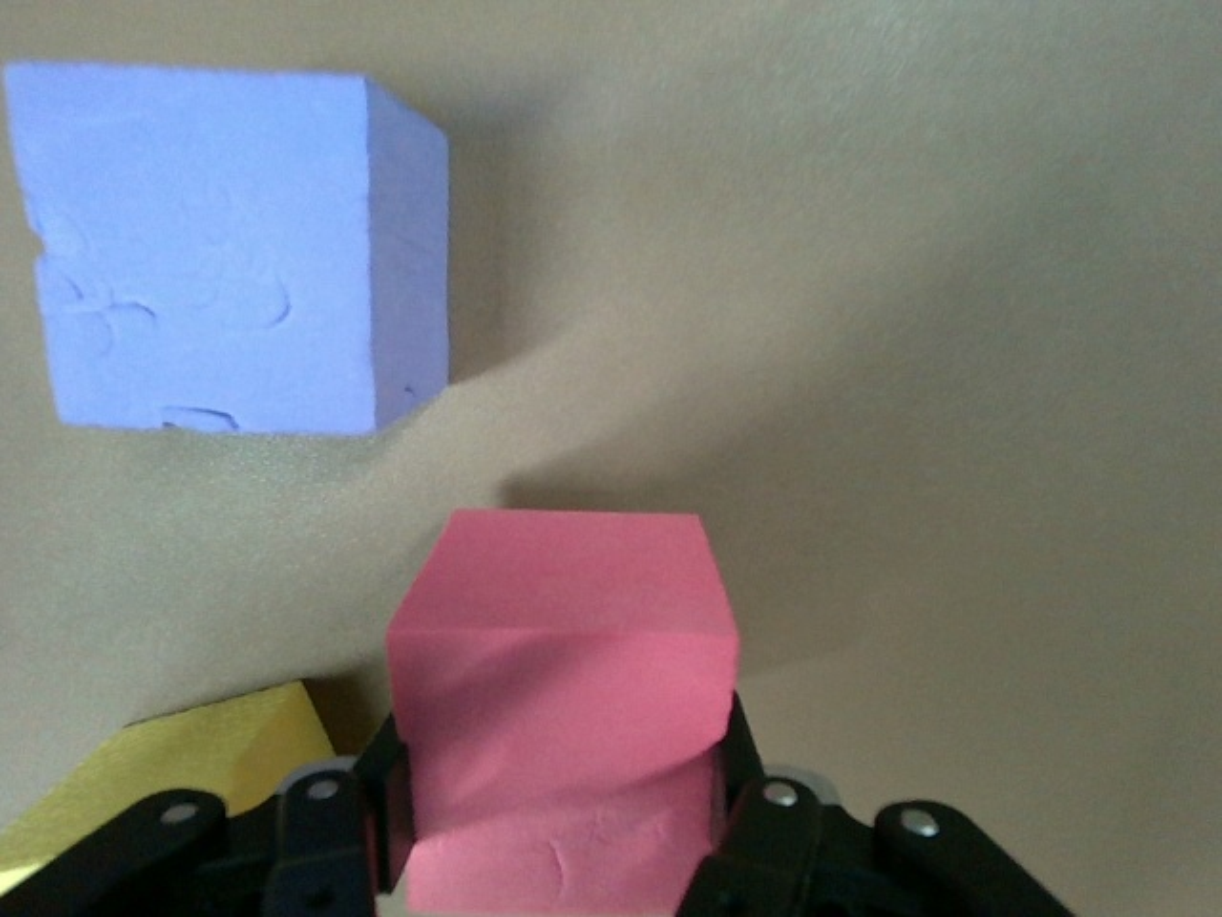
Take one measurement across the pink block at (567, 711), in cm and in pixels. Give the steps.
True span ≈ 5.8 cm
Edges: (396, 711), (728, 711)
Apparent span = 728 - 396 = 332 px
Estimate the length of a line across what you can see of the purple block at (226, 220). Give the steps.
True span ≈ 5.9 cm
Edges: (226, 73), (226, 430)
Apparent span = 430 - 73 = 357 px
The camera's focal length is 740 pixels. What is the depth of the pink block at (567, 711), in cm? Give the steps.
Distance from the camera = focal length * true span / apparent span = 740 * 5.8 / 332 = 12.9 cm
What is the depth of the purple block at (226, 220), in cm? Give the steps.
Distance from the camera = focal length * true span / apparent span = 740 * 5.9 / 357 = 12.2 cm
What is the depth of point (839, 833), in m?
0.111
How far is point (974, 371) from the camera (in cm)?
18.7
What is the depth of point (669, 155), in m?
0.175
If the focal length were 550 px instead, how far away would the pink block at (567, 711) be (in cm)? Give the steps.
Distance from the camera = focal length * true span / apparent span = 550 * 5.8 / 332 = 9.6 cm
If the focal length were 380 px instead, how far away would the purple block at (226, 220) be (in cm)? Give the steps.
Distance from the camera = focal length * true span / apparent span = 380 * 5.9 / 357 = 6.3 cm
